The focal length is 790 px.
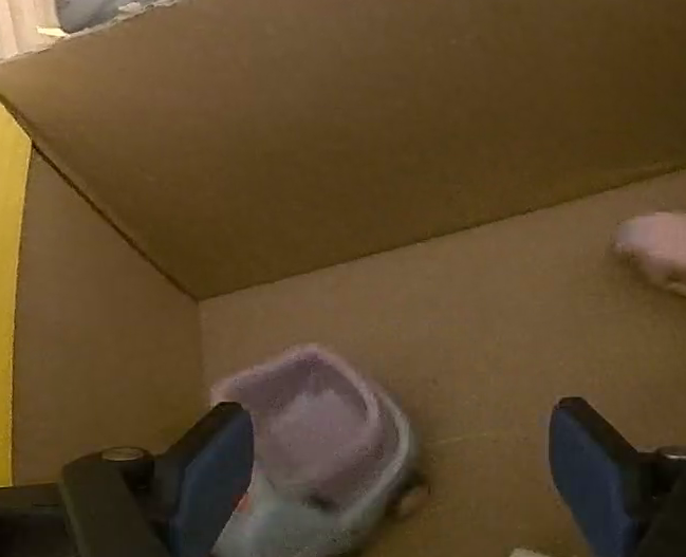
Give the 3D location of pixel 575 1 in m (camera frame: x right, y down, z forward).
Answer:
(0.049, -0.058, 0.154)

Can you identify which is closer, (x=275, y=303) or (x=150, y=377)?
(x=150, y=377)

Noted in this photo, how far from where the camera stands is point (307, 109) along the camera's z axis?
6.89 inches

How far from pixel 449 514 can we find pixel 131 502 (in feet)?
0.41

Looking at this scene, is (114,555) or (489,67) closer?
(114,555)

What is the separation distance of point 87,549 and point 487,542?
0.454ft

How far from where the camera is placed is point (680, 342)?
0.662 feet

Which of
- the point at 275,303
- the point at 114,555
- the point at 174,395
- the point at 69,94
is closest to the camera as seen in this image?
the point at 114,555

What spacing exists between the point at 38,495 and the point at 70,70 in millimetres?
92

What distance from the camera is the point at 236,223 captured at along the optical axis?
21.4 centimetres

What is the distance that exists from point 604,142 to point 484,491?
0.10 m

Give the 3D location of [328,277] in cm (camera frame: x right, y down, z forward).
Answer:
(-0.5, 0.0, 24.2)

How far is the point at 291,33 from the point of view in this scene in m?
0.15

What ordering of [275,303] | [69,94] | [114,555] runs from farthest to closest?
[275,303] > [69,94] > [114,555]

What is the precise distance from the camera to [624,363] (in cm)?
20.5

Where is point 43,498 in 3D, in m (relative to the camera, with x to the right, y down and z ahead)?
(-0.042, 0.031, 0.102)

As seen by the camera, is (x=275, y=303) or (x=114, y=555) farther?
(x=275, y=303)

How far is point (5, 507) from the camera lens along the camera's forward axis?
0.10 meters

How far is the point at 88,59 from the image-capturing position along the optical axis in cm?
15.4

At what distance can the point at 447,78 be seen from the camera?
17.1 cm

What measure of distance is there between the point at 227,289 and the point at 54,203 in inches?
3.11

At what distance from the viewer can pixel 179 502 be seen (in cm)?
10.8
